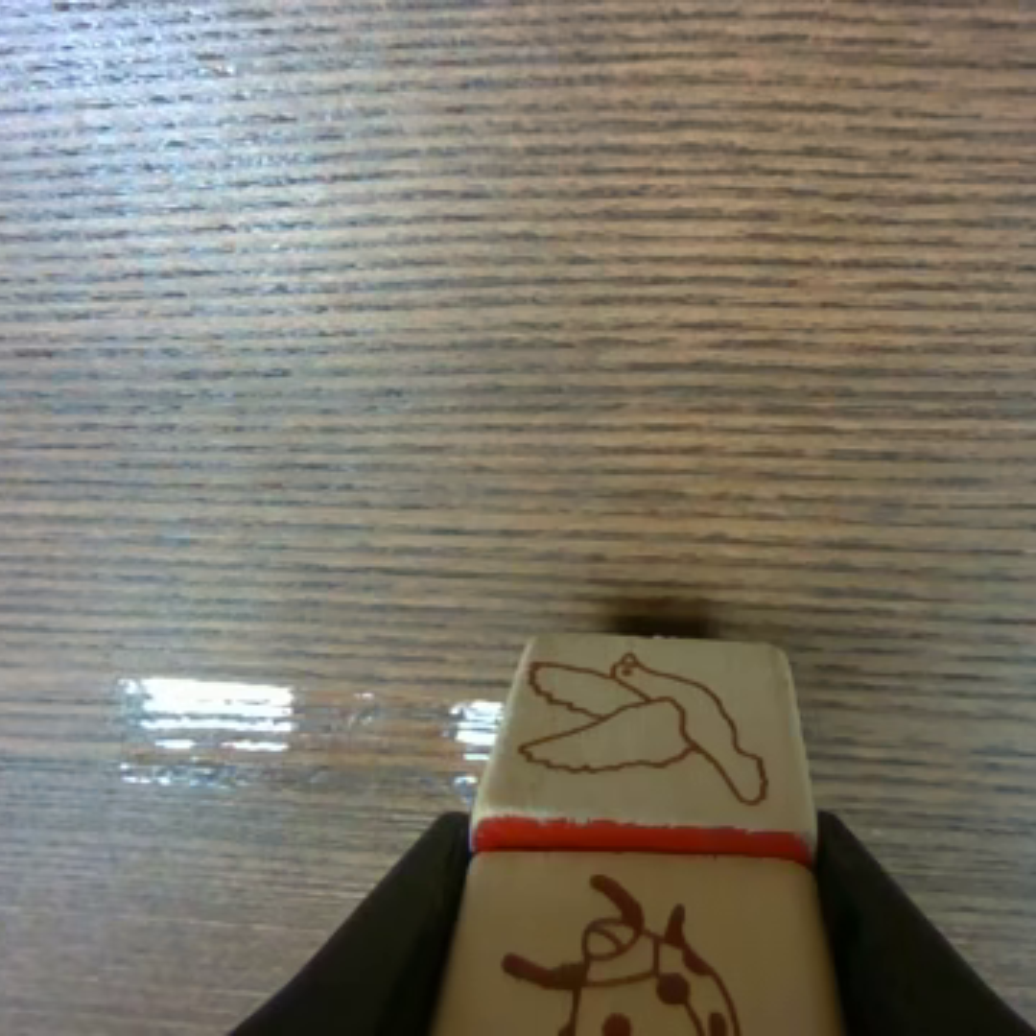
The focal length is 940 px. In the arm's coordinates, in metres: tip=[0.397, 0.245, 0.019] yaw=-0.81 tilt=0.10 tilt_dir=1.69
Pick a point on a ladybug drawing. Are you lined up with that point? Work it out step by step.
Ladybug drawing: pixel (640, 982)
Where the gripper would land: (658, 704)
Error right in the picture ≈ 0.002 m
Error up in the picture ≈ 0.011 m (as if seen from straight overhead; perspective puts the point's pixel below the landing spot)
Picture right, in the arm's axes = (cos(yaw), sin(yaw)) = (cos(-0.81), sin(-0.81)) = (0.689, -0.724)
Picture up, in the arm's axes = (-sin(yaw), cos(yaw)) = (0.724, 0.689)
Move = error right · picture right + error up · picture up = 0.002 · (0.689, -0.724) + 0.011 · (0.724, 0.689) = (0.009, 0.006) m
New position = tip + move = (0.397, 0.245) + (0.009, 0.006) = (0.406, 0.251) m
Length of the move = √(0.009² + 0.006²) = 0.011 m
Lined up (within 0.02 m)? 0.011 < 0.02, so yes
